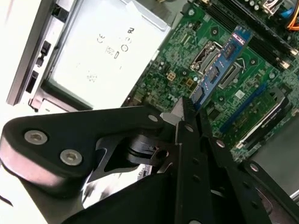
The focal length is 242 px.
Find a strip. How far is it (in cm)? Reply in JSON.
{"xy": [219, 68], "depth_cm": 14.7}
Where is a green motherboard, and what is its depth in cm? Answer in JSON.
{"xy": [246, 78], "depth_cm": 37.9}
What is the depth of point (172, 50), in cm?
36.3
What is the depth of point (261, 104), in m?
0.355
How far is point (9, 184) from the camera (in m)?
0.076
